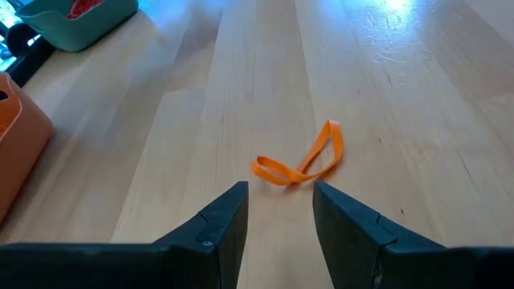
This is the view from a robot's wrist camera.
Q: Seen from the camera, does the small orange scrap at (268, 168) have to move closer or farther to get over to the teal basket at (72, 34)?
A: farther
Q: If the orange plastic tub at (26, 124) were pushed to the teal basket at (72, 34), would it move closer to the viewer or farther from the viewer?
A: farther
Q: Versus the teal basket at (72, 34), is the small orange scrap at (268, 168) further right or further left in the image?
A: right
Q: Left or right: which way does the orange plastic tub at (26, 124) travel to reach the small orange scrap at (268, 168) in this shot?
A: right
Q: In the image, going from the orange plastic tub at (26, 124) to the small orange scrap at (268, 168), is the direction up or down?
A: down
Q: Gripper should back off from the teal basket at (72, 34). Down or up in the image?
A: down
